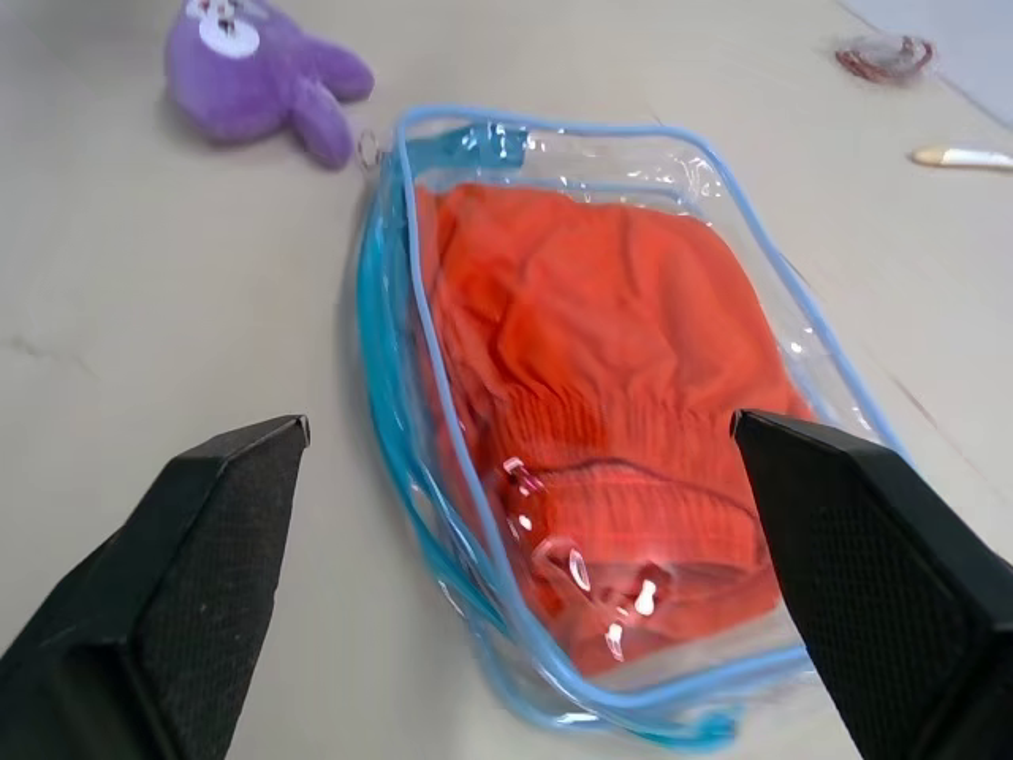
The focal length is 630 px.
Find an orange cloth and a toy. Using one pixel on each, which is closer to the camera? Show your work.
Orange cloth: pixel (607, 339), depth ~ 23.9 cm
Toy: pixel (244, 70), depth ~ 28.0 cm
Compare the depths: 23.9 < 28.0
Answer: orange cloth
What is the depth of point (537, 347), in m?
0.227
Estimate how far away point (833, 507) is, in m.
0.074
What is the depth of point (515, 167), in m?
0.325
